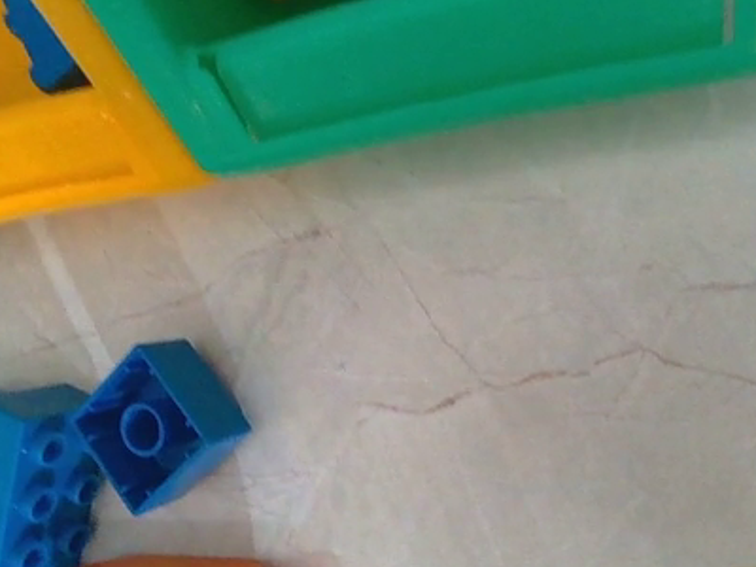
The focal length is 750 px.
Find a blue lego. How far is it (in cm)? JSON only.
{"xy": [161, 422], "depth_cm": 18.3}
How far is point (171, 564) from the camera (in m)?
0.20
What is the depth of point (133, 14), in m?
0.13
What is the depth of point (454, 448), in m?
0.18
